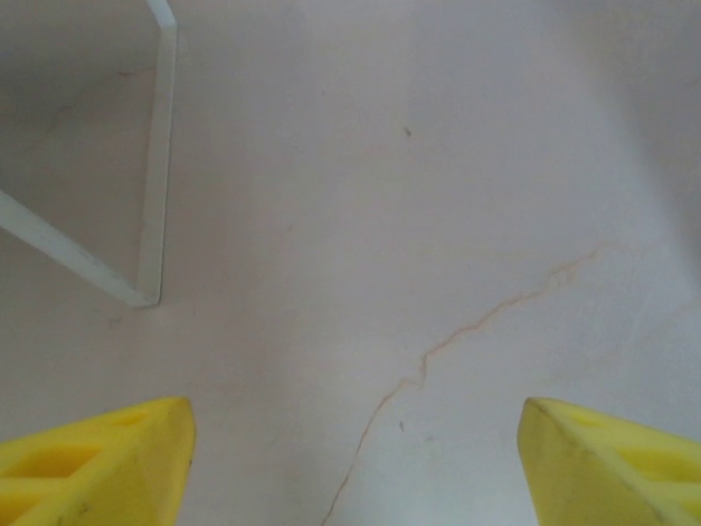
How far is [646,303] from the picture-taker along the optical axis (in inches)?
7.82

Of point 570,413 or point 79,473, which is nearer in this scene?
point 79,473

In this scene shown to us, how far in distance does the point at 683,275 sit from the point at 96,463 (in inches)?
9.45

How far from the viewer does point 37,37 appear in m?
0.30

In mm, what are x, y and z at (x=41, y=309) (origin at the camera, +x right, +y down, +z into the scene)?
(-151, 23, 213)

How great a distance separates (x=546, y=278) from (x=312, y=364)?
0.379 feet

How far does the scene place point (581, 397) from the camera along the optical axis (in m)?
0.18

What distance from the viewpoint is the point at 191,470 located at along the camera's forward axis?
179 mm

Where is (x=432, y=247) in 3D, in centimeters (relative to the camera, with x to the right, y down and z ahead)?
(4.0, -0.7, 21.5)

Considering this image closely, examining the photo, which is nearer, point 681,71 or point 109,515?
point 109,515

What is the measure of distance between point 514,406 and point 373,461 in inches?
2.46

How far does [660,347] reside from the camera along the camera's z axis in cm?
19.0

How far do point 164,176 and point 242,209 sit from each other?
0.166 ft

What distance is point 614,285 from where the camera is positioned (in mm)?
203

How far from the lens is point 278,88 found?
0.27 m

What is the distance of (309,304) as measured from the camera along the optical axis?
0.676ft

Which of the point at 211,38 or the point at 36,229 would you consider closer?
the point at 36,229

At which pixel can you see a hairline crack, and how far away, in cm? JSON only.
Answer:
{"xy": [465, 328], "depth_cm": 19.7}
